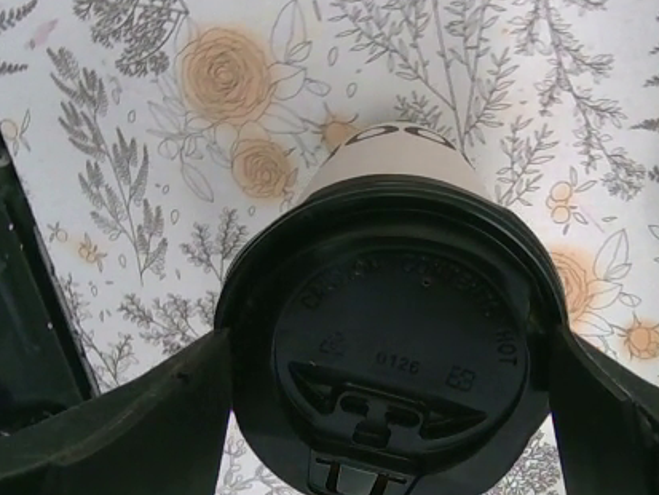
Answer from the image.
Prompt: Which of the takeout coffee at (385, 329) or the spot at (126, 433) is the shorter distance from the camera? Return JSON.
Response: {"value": "spot at (126, 433)"}

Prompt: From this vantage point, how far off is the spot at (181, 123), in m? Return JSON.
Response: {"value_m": 0.28}

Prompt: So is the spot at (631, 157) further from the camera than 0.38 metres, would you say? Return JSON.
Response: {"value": false}

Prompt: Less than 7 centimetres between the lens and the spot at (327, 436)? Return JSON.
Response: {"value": false}

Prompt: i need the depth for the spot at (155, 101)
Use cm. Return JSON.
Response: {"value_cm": 28}

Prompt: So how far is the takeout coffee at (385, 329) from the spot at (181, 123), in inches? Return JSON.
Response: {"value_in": 7}

